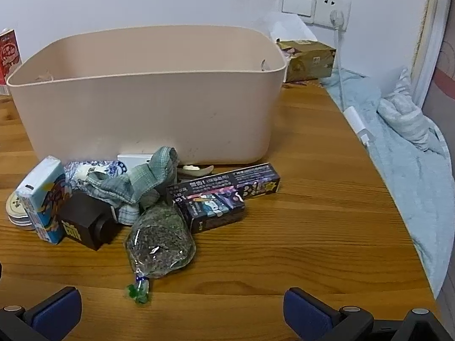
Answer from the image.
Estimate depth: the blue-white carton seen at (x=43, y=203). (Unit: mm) The blue-white carton seen at (x=43, y=203) sits about 246 mm away.
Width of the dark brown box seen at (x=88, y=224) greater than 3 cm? yep
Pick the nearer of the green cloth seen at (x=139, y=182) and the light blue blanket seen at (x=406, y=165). Looks like the green cloth.
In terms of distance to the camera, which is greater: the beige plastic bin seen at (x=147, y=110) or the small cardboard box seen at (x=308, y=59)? the small cardboard box
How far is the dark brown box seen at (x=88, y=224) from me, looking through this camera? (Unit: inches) Around 9.9 in.
